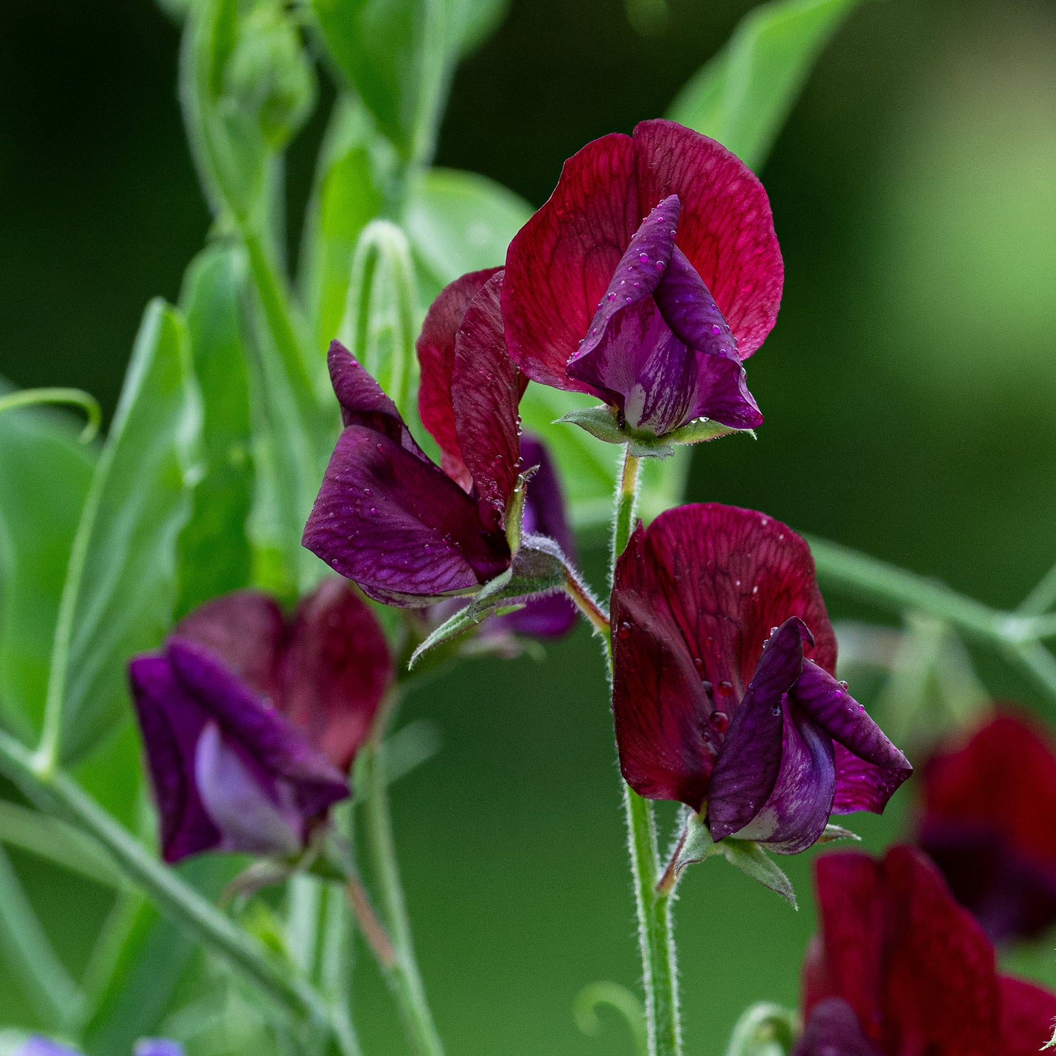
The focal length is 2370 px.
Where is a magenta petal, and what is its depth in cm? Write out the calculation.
Location: (486, 402)
Opposite edges: (482, 288), (494, 527)
Size in the image = √((494 − 482)² + (527 − 288)²) = 239 px
Real size ≈ 2.5 cm
Distance = focal length × real size ÷ size in the image = 2370 × 2.5 ÷ 239 = 24.8 cm
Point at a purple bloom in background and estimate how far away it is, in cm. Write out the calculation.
Location: (454, 496)
Opposite edges: (424, 606), (461, 277)
Size in the image = √((461 − 424)² + (606 − 277)²) = 331 px
Real size ≈ 3.5 cm
Distance = focal length × real size ÷ size in the image = 2370 × 3.5 ÷ 331 = 25.1 cm
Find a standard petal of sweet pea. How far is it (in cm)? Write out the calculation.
Location: (570, 259)
Opposite edges: (527, 376), (617, 135)
Size in the image = √((617 − 527)² + (376 − 135)²) = 257 px
Real size ≈ 2.7 cm
Distance = focal length × real size ÷ size in the image = 2370 × 2.7 ÷ 257 = 24.9 cm
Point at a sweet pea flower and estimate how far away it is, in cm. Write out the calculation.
Location: (737, 681)
Opposite edges: (659, 516), (812, 842)
Size in the image = √((812 − 659)² + (842 − 516)²) = 360 px
Real size ≈ 3.7 cm
Distance = focal length × real size ÷ size in the image = 2370 × 3.7 ÷ 360 = 24.4 cm
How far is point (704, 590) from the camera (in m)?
0.25
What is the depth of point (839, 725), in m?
0.24
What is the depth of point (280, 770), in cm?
30.2
